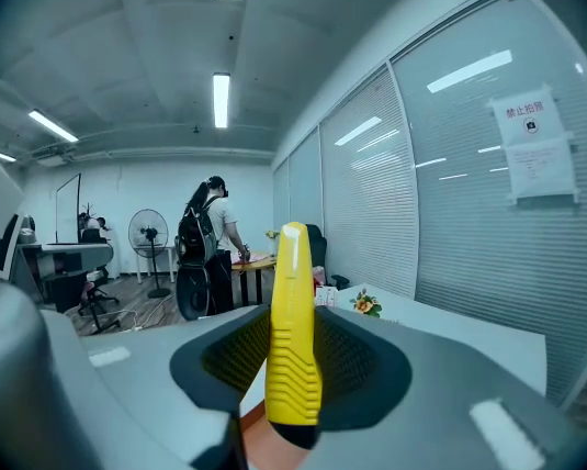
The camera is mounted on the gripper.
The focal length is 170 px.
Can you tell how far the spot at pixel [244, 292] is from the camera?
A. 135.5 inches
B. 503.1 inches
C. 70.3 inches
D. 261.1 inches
C
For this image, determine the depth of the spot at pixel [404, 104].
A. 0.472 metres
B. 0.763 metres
B
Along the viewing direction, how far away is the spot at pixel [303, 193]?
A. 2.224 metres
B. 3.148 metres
A
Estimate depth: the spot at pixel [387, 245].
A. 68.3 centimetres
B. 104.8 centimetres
B
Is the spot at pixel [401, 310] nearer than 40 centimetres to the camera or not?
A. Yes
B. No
B
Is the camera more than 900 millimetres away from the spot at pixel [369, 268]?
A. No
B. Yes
B
